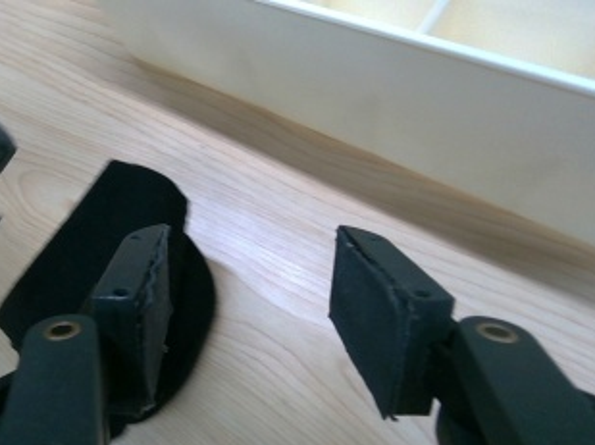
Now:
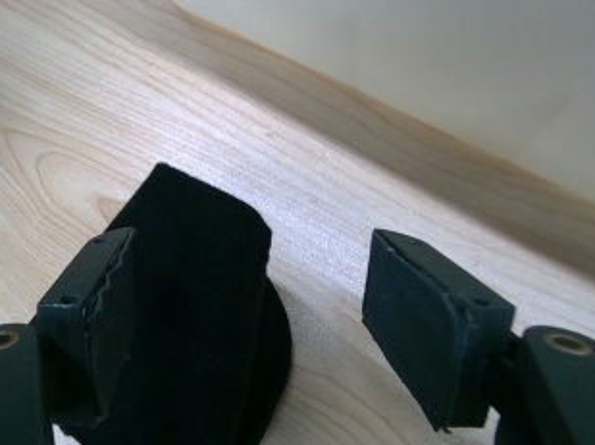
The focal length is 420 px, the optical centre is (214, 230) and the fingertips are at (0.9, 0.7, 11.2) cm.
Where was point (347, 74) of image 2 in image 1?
[256, 97]
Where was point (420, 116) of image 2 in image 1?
[312, 126]
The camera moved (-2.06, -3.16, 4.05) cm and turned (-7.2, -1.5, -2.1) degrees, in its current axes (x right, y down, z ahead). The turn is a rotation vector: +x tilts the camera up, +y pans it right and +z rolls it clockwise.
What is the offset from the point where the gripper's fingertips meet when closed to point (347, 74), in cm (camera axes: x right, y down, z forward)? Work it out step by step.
Same point in image 1: (256, 97)
Lens distortion: small
With the camera's turn undone = (256, 97) rotated by (7.2, 1.5, 2.1) degrees = (276, 38)
Parallax in x = 276 - 347 = -71 px
Pixels from centre = 276 - 214 = 62 px
Depth = (focal length * move right - pixels from centre * move ahead) / parallax = (420 * (-2.06) - 62 * 4.05) / (-71) = (-865.2 - 251.1) / (-71) = -1116.3 / (-71) = 15.7 cm
Right of the camera = (x - centre x) * depth / focal length = (347 - 214) * 15.7 / 420 = 5.0 cm
Down from the camera = (y - centre y) * depth / focal length = (74 - 230) * 15.7 / 420 = -5.8 cm
Offset = (right, down, depth) - fingertips = (5.0, -5.8, 15.7) - (0.9, 0.7, 11.2) = (4.1, -6.5, 4.5) cm
Between the fingers? no
